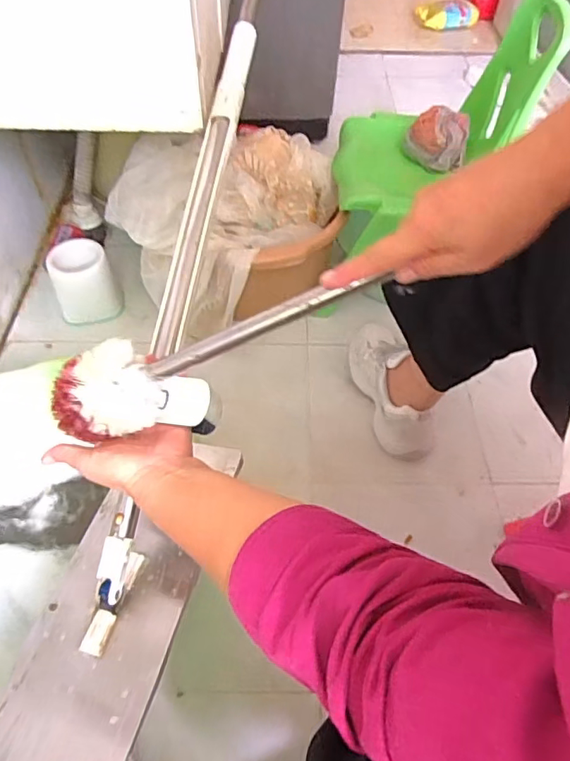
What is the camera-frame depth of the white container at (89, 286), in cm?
102.3
